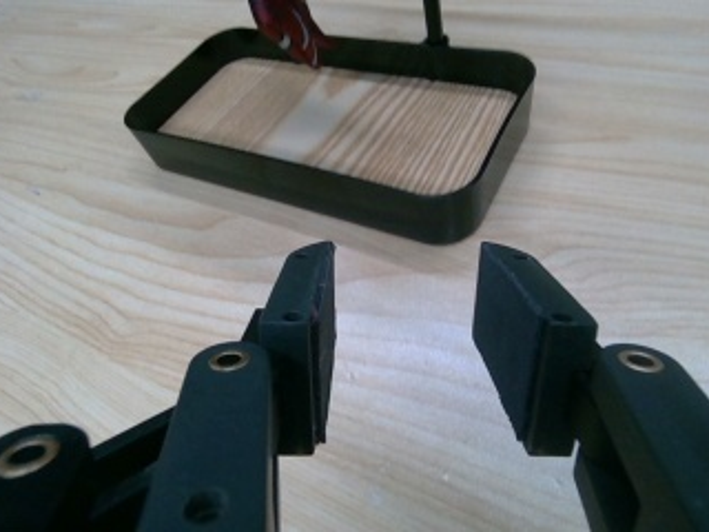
Estimate the distance between the camera and the spot at column 178, row 120. Give it in m. Leave out the unit.
Answer: 0.284
How much extra depth does the spot at column 111, row 74 have over the spot at column 151, row 408? Give it in m. Leave out the unit.
Answer: 0.179
Checking: how far is the spot at column 167, row 262 from my camera right now? Give it in m. Leave out the unit.
Answer: 0.231
Tell me the distance from the viewpoint to the spot at column 572, row 280. Give it in m. Leave out the unit.
Answer: 0.178
Please tell me the depth of the spot at column 138, row 271 as seen from the camera. Give it in m. Leave out the unit.
Answer: 0.232
